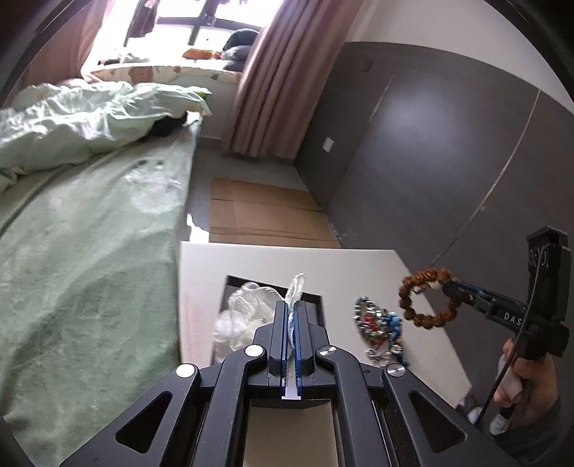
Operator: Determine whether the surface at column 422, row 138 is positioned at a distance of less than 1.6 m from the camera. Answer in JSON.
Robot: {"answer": true}
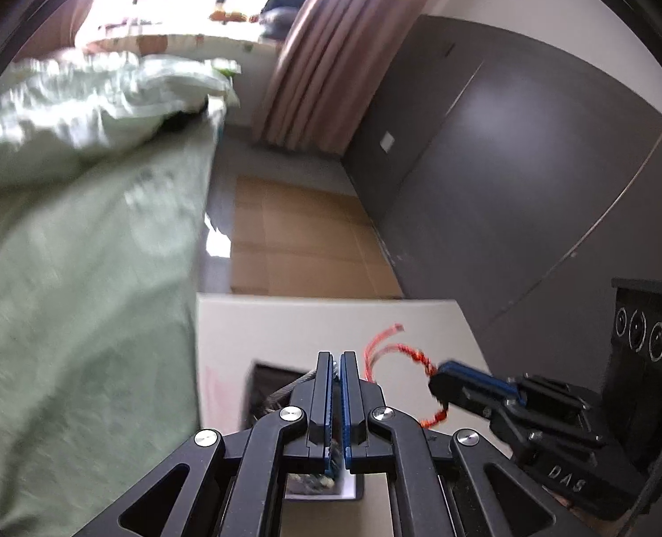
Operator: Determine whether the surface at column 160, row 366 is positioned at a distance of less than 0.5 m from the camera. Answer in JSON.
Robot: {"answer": true}
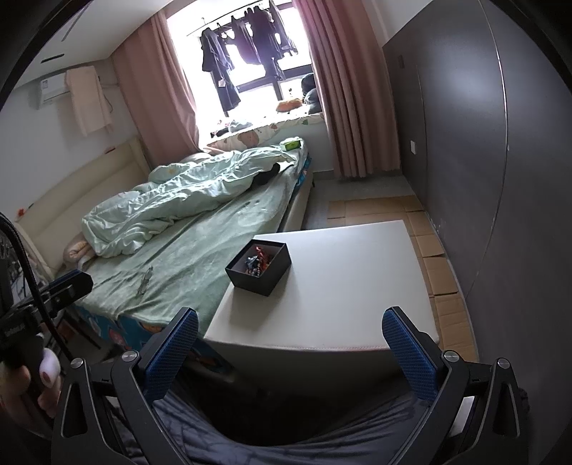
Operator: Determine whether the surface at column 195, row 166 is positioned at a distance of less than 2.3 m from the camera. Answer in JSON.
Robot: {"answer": true}
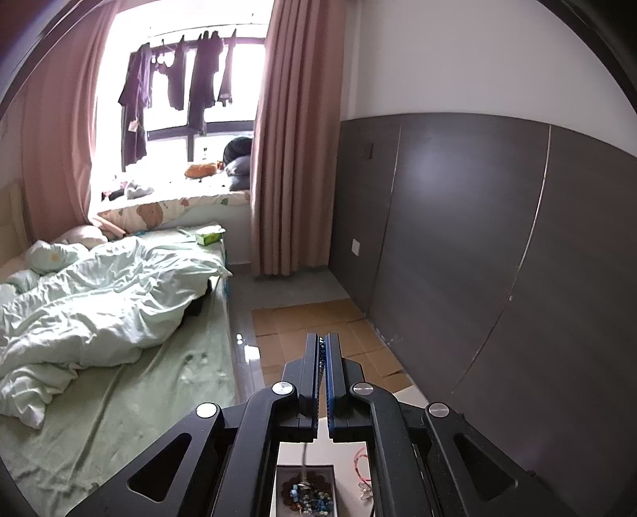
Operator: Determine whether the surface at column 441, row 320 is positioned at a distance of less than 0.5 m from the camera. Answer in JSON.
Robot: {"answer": false}
